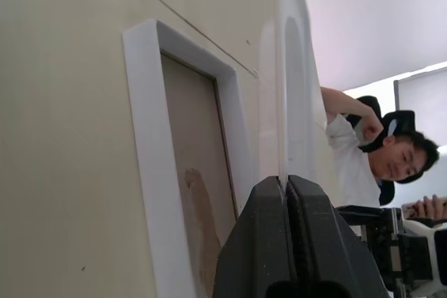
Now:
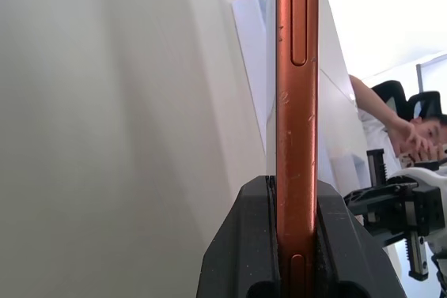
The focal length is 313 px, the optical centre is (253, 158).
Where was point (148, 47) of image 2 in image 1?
out of view
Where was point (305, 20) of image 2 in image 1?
moved
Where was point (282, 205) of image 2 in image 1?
moved
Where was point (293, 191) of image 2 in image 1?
moved
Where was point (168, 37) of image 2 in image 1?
out of view
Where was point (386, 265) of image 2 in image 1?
on the gripper
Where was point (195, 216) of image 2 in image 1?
out of view
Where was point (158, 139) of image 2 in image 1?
out of view
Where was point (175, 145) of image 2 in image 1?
out of view
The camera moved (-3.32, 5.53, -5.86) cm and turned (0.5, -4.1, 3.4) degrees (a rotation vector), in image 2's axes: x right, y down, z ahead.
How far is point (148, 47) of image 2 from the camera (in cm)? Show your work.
Match in image 1: out of view, so can't triangulate
Depth by eye ≈ 13.9 cm
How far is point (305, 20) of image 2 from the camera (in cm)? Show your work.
Match in image 1: it moved, so can't triangulate
Depth by eye ≈ 6.9 cm
